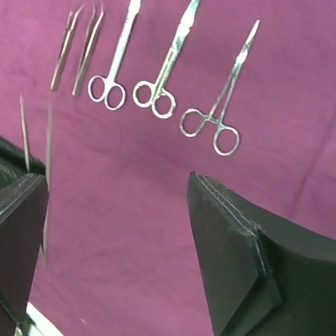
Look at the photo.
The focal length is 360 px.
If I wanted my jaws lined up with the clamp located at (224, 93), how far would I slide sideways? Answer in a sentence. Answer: For the fingers to line up with the clamp located at (224, 93), the hand should shift 10.5 cm right.
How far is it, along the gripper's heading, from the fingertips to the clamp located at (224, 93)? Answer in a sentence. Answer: In the gripper's forward direction, the gap from the tips to the clamp located at (224, 93) measures 16.6 cm.
